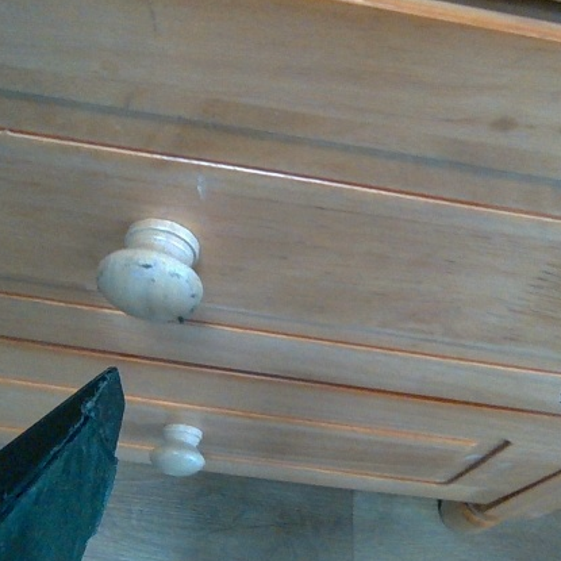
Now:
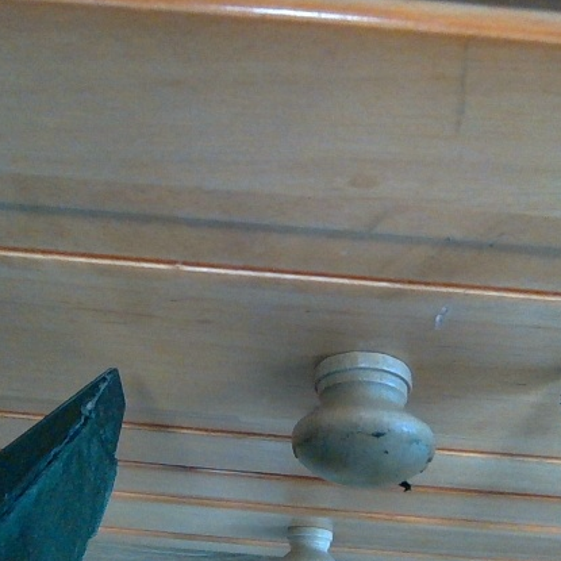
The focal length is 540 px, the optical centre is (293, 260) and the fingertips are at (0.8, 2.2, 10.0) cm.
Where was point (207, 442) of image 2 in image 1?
[69, 316]
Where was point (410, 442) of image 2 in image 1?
[172, 275]
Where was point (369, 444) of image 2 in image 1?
[140, 273]
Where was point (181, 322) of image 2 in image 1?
[19, 184]
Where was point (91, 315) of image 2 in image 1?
out of view
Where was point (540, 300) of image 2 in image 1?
[264, 176]
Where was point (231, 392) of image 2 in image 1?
[73, 257]
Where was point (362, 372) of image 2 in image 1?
[153, 231]
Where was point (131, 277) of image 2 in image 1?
out of view
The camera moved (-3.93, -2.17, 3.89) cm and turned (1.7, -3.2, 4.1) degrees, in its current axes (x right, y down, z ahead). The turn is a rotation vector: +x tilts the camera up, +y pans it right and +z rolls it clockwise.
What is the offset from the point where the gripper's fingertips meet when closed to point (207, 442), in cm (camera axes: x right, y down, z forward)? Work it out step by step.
In image 1: (69, 316)
Lens distortion: small
Corrected for the turn = (69, 316) rotated by (-1.7, 3.2, -4.1) degrees = (108, 345)
Parallax in x = 108 - 207 = -99 px
Pixels from centre = 108 - 293 = -185 px
Depth = (focal length * move right - pixels from centre * move ahead) / parallax = (540 * (-3.93) - (-185) * 3.89) / (-99) = (-2122.2 - (-719.65)) / (-99) = -1402.55 / (-99) = 14.2 cm
Right of the camera = (x - centre x) * depth / focal length = (207 - 293) * 14.2 / 540 = -2.3 cm
Down from the camera = (y - centre y) * depth / focal length = (442 - 260) * 14.2 / 540 = 4.8 cm
From the fingertips = (right, down, depth) - fingertips = (-2.3, 4.8, 14.2) - (0.8, 2.2, 10.0) = (-3.1, 2.6, 4.2) cm
Between the fingers? no
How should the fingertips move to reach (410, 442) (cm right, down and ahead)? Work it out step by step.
In image 1: (172, 275)
Lens distortion: small
Corrected for the turn = (172, 275) rotated by (-1.7, 3.2, -4.1) degrees = (205, 298)
Parallax in x = 205 - 410 = -205 px
Pixels from centre = 205 - 293 = -88 px
Depth = (focal length * move right - pixels from centre * move ahead) / parallax = (540 * (-3.93) - (-88) * 3.89) / (-205) = (-2122.2 - (-342.32)) / (-205) = -1779.88 / (-205) = 8.7 cm
Right of the camera = (x - centre x) * depth / focal length = (410 - 293) * 8.7 / 540 = 1.9 cm
Down from the camera = (y - centre y) * depth / focal length = (442 - 260) * 8.7 / 540 = 2.9 cm
From the fingertips = (right, down, depth) - fingertips = (1.9, 2.9, 8.7) - (0.8, 2.2, 10.0) = (1.1, 0.7, -1.3) cm
Between the fingers? yes
